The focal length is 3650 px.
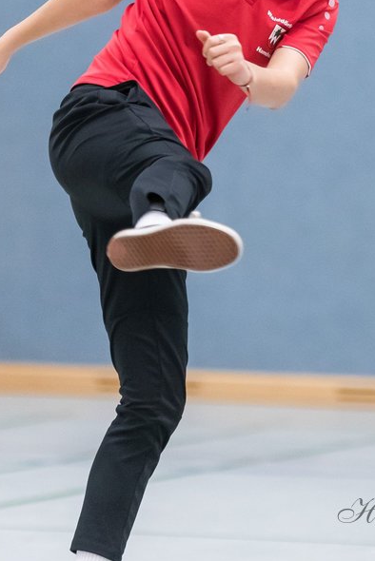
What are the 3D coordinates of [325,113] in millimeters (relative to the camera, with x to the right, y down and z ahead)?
(600, -728, 15891)

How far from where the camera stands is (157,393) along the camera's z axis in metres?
6.30

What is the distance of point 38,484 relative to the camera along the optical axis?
10.8 meters

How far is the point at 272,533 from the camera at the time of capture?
9052 millimetres

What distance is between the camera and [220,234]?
5.64 m

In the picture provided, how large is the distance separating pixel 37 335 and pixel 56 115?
10.4 meters

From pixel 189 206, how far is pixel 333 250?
10025mm

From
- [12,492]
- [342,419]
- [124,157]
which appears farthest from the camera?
[342,419]

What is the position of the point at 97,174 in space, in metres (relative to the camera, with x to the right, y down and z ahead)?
(-0.15, -0.18, 6.17)

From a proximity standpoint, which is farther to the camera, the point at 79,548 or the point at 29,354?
the point at 29,354

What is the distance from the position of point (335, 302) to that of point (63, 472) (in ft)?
15.4

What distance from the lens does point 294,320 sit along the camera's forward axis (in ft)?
52.6

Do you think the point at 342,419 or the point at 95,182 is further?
the point at 342,419

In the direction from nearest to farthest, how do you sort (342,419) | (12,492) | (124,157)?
(124,157), (12,492), (342,419)

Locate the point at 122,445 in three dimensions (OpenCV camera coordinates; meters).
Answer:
(-0.11, 0.28, 6.30)

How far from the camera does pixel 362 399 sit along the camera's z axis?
1574 cm

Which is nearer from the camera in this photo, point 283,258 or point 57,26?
point 57,26

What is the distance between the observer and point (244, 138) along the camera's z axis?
52.8 feet

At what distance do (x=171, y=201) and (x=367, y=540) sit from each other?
3.25m

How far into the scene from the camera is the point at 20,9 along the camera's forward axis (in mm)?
16844

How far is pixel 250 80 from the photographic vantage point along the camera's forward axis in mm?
6154

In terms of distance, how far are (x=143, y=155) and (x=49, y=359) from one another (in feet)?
35.6

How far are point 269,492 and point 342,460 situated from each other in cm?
146
